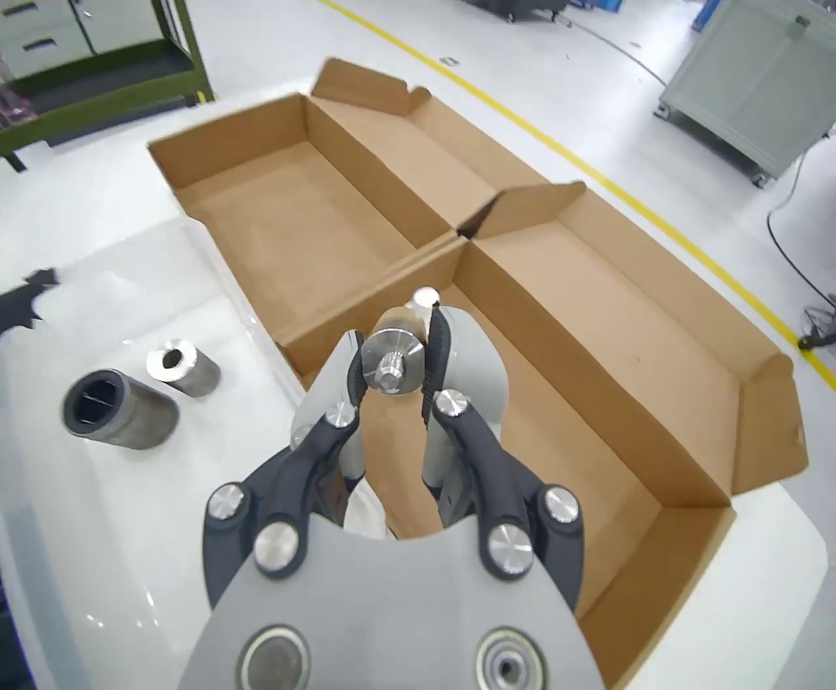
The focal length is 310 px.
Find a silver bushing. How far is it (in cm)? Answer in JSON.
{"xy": [183, 371], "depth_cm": 25.1}
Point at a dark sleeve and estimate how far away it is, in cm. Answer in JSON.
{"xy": [119, 419], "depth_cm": 21.5}
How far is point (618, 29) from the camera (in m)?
2.81
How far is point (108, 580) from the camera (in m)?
0.22
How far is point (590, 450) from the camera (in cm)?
29.3
